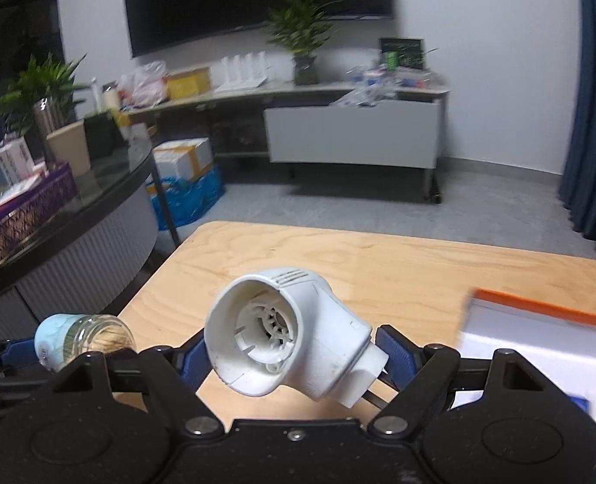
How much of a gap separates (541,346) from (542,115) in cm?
144.6

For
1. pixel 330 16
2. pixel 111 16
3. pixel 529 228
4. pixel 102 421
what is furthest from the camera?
pixel 111 16

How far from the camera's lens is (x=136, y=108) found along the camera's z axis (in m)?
1.30

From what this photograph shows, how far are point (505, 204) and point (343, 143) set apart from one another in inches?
29.11

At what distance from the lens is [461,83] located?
117.4cm

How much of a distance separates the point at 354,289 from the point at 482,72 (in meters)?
1.35

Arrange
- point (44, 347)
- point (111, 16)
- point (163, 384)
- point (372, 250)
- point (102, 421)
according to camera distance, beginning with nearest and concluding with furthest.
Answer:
point (102, 421), point (163, 384), point (44, 347), point (372, 250), point (111, 16)

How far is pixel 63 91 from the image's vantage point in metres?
0.59

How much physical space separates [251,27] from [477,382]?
1.55 m

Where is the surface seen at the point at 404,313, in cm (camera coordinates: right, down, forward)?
(9.4, 6.2, 27.0)

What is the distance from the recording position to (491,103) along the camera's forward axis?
3.845 feet

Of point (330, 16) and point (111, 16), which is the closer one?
point (330, 16)

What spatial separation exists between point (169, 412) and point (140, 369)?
0.03m

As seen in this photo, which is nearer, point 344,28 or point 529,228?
point 529,228

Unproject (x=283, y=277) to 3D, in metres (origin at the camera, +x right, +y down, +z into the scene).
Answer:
(-0.005, 0.012, 0.108)

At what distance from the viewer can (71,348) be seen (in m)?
0.14

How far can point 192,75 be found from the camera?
129.4cm

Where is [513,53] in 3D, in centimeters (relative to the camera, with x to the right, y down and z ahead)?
(92.9, -82.8, 99.0)

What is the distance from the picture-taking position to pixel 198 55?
54.65 inches

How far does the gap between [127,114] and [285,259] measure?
1.35 metres

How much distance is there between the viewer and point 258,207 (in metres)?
1.26

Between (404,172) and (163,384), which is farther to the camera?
(404,172)

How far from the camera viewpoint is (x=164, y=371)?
0.07 m
